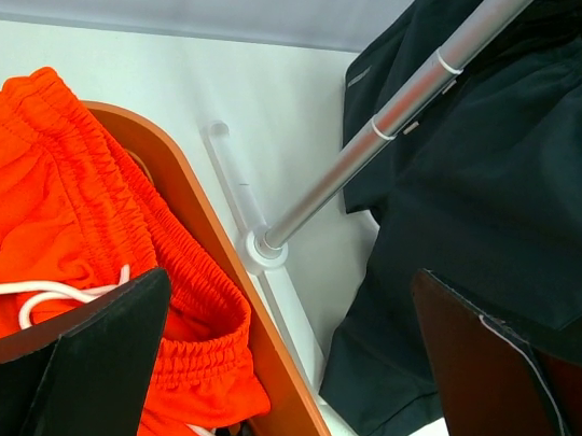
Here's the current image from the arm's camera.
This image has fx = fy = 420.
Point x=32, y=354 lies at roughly 7.3 centimetres from the camera.
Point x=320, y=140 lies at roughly 64.7 centimetres from the camera.
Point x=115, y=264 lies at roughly 30.5 centimetres from the camera.
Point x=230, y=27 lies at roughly 68.1 centimetres from the camera.
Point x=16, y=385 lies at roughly 6.8 centimetres from the camera.
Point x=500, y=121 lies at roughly 32.0 centimetres from the camera.
